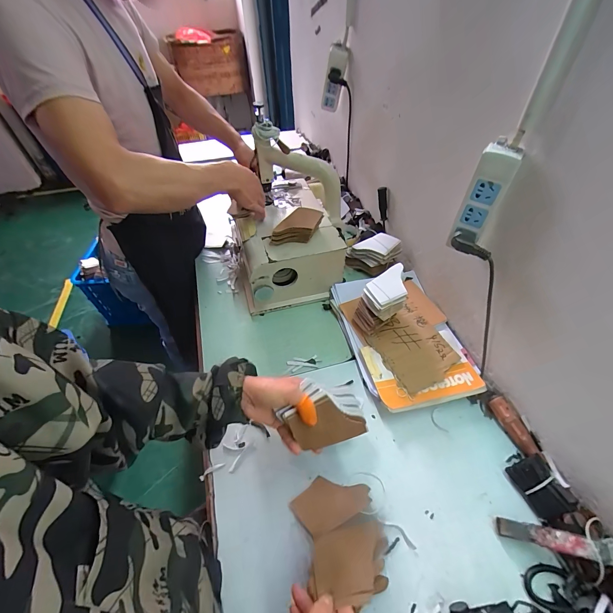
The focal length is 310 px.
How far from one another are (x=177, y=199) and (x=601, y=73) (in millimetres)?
580

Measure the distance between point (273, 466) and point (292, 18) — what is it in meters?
1.474

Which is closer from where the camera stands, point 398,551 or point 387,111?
point 398,551

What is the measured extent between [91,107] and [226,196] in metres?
0.420

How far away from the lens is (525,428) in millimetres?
534

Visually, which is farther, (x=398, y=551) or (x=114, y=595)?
(x=398, y=551)

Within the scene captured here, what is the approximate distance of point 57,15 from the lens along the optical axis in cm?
45.2

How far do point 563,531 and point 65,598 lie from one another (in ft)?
1.900

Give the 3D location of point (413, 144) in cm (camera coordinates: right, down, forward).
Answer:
(27.5, -41.7, 80.1)

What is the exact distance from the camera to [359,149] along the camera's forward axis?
933mm

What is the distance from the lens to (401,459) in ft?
1.739

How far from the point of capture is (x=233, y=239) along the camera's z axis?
0.927 m

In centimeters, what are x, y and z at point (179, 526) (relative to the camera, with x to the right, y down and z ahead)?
(-15.0, 26.0, 36.7)

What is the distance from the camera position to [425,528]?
0.467 metres

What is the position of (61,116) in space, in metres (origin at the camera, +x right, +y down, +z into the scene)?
(-0.345, -0.268, 0.439)

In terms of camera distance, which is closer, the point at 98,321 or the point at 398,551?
the point at 398,551

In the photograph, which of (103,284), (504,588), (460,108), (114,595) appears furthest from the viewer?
(103,284)

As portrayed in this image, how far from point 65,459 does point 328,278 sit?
1.893 ft

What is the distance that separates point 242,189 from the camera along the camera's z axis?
63.5 cm

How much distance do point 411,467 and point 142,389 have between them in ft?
1.429

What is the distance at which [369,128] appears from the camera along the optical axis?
0.850 meters

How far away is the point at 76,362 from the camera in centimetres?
35.3

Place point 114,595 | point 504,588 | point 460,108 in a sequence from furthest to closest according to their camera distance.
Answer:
1. point 460,108
2. point 504,588
3. point 114,595
